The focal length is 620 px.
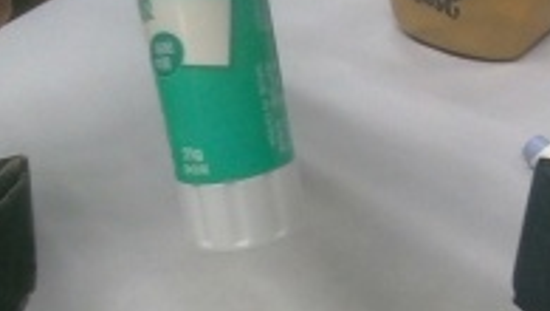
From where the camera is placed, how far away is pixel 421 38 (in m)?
0.32

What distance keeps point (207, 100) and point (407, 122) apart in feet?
0.61

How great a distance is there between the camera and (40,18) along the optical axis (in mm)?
474

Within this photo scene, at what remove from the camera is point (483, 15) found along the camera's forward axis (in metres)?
0.28

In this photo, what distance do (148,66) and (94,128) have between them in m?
0.06

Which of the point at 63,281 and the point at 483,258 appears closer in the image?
the point at 483,258

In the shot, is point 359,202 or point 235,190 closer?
point 235,190

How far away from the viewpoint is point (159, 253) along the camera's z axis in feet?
0.85

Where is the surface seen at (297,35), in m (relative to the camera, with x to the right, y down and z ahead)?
(0.012, -0.070, 0.359)

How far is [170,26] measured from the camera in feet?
0.36

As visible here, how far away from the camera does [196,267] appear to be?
0.814ft

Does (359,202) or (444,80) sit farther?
(444,80)

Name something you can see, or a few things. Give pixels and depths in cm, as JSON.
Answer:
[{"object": "green-and-white glue stick", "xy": [207, 32], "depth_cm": 10.9}]

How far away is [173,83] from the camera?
0.11 m

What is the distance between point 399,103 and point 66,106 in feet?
0.65

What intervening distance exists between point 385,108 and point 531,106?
61 mm

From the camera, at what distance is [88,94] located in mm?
369

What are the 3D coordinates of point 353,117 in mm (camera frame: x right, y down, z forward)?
(36, -18, 293)
